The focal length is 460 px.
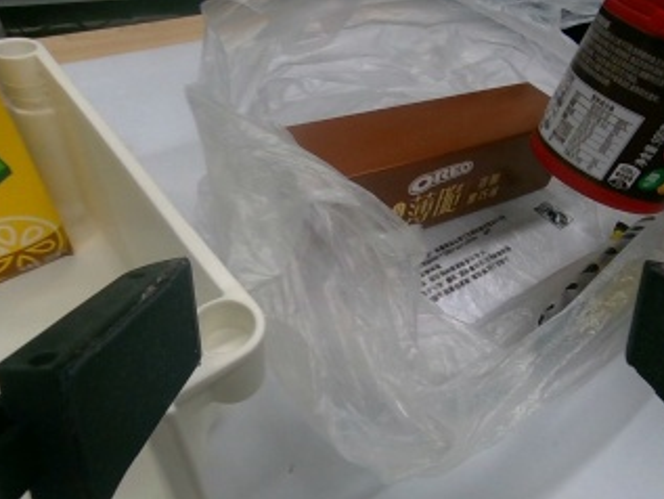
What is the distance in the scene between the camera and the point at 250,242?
0.14m

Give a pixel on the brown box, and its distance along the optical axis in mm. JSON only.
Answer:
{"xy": [428, 149], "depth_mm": 225}

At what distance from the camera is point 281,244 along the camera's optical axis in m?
0.14

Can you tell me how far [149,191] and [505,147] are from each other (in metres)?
0.19

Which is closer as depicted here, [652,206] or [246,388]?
[246,388]

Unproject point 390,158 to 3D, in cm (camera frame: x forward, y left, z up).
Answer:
(21.6, -2.8, 4.3)

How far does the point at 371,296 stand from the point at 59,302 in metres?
0.14

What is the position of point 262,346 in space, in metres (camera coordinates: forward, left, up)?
(0.118, 0.017, -0.025)

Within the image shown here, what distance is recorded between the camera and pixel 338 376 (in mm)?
143

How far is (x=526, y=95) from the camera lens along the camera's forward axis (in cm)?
27.6

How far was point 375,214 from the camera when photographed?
0.15 metres

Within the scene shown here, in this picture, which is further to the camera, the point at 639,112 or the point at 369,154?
the point at 369,154

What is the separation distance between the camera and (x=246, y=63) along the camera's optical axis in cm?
23.4

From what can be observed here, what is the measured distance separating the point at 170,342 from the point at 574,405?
0.610 feet

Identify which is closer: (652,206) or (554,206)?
(652,206)

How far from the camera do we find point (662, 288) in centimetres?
7.5

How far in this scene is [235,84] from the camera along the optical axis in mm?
225

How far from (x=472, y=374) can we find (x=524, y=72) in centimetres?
24.3
